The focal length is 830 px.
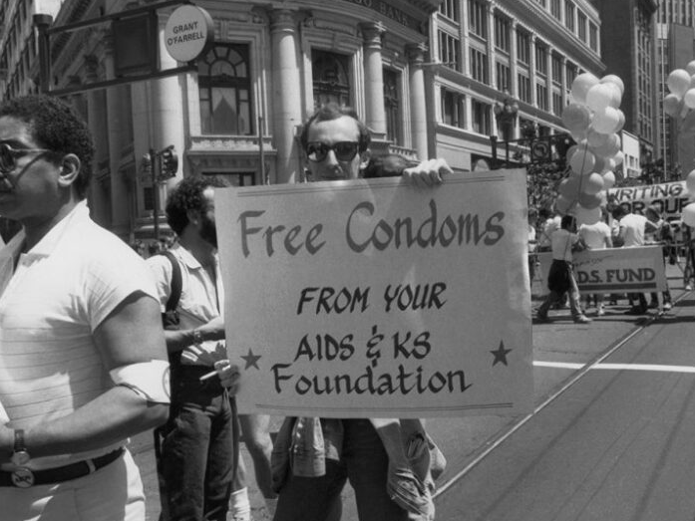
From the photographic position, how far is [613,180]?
1506 cm

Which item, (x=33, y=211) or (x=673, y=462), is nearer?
(x=33, y=211)

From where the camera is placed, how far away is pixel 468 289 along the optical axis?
257cm

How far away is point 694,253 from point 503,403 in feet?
36.9

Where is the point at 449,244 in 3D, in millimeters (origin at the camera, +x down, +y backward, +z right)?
(-49, -2582, 316)

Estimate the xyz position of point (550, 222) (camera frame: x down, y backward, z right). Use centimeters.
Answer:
(-69, -1511, 370)

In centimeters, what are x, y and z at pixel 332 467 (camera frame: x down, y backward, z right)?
(71, -286, -5)

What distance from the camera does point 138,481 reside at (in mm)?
2251

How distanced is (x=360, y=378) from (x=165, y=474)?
1570mm

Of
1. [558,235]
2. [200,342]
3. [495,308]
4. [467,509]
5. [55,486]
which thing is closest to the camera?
[55,486]

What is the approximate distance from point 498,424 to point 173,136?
31.4 metres

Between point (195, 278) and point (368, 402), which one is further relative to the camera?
point (195, 278)

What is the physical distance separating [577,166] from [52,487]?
12.6 meters

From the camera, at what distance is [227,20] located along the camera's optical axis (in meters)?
37.5

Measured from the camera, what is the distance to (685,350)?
381 inches

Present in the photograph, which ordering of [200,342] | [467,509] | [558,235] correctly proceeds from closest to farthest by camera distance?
[200,342] → [467,509] → [558,235]

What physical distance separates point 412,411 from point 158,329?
93cm

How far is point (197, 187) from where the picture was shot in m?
4.17

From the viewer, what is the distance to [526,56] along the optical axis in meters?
65.8

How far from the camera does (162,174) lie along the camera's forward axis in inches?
939

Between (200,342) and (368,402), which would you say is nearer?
(368,402)

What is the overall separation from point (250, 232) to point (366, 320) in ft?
1.53

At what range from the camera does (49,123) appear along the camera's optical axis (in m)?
2.13
